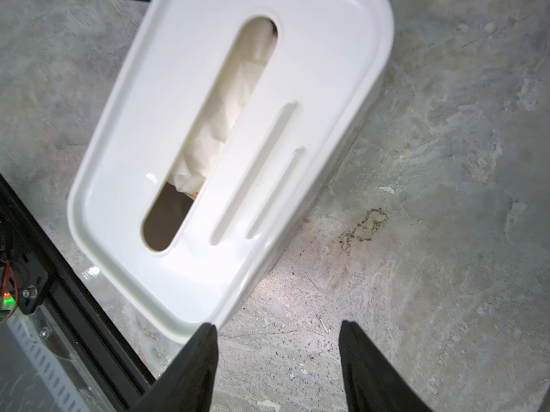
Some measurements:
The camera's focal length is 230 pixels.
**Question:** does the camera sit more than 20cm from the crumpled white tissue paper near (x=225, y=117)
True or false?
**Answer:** false

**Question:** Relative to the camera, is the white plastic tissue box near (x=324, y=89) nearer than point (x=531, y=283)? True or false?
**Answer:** true

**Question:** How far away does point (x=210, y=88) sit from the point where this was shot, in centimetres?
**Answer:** 11.5cm

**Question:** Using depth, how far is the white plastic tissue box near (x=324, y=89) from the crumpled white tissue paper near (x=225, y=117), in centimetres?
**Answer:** 5.3cm

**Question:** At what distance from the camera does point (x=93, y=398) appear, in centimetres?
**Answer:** 27.1cm

